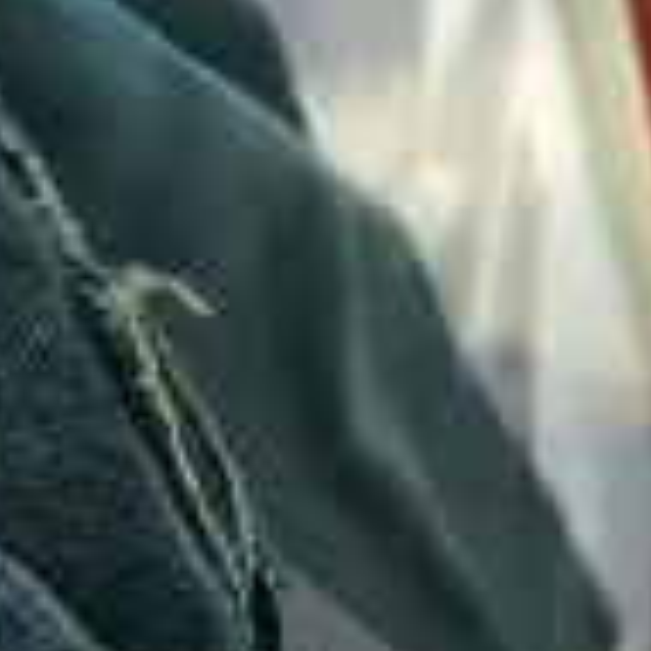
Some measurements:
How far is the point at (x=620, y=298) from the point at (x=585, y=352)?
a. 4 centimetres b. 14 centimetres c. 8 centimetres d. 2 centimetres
b
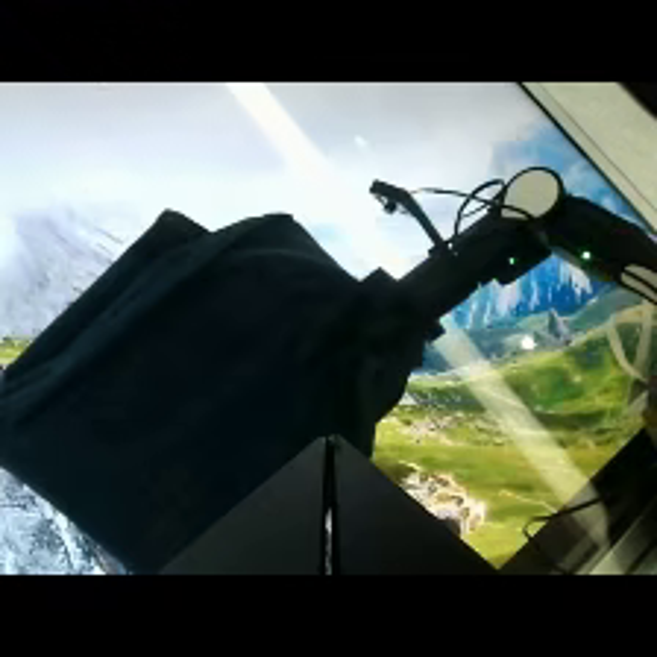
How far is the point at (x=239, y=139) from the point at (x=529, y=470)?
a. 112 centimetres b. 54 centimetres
b
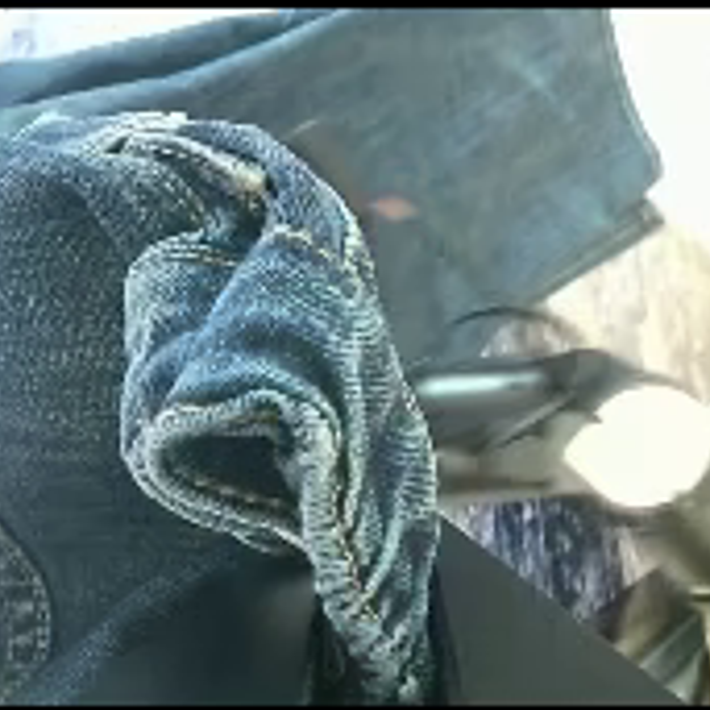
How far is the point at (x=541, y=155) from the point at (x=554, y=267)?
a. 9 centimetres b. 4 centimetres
a
